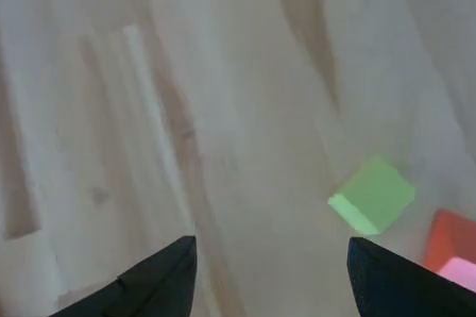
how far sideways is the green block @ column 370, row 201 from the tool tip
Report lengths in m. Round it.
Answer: The off-center distance of the green block @ column 370, row 201 from the gripper centerline is 0.05 meters to the right.
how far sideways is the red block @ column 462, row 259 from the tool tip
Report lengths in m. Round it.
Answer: The off-center distance of the red block @ column 462, row 259 from the gripper centerline is 0.10 meters to the right.
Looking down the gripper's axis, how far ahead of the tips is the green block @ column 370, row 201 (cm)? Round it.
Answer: Along the tool axis, the green block @ column 370, row 201 sits beyond the tool tip by 7 centimeters.
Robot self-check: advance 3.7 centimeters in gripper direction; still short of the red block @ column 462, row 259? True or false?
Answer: true
